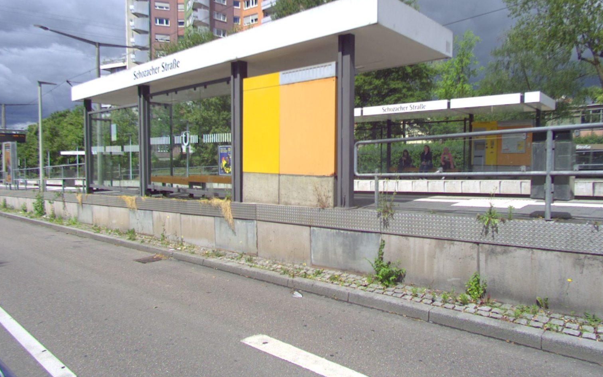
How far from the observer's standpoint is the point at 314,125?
5683 mm

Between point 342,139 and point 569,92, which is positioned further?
point 569,92

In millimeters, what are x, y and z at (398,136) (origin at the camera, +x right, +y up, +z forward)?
(1194, 622, 4848)

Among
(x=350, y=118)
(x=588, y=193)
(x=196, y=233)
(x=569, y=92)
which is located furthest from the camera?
(x=569, y=92)

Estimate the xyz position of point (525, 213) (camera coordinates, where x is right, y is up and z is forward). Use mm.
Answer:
(2302, -243, 4025)

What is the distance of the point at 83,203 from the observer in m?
11.9

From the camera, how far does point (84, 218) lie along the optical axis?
469 inches

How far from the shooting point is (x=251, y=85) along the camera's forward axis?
21.5 feet

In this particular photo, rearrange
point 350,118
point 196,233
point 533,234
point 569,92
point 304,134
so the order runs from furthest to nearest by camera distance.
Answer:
1. point 569,92
2. point 196,233
3. point 304,134
4. point 350,118
5. point 533,234

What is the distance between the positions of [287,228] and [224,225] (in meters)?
1.61

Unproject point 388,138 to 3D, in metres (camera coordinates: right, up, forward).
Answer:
(1.09, 0.61, 4.90)

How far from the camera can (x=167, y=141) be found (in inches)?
345

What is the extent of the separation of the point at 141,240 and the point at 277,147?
4.21m

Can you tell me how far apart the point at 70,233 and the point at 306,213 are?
823cm

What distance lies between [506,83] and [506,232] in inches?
1414

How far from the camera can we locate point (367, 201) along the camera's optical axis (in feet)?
20.6

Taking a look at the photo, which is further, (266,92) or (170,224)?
(170,224)

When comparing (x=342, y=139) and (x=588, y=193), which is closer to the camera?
(x=342, y=139)

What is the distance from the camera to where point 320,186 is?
5635 mm

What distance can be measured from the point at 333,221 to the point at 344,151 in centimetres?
94

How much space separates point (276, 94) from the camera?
6.17 meters

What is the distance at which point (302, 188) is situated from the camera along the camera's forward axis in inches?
233

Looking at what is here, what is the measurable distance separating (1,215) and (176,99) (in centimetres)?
1086
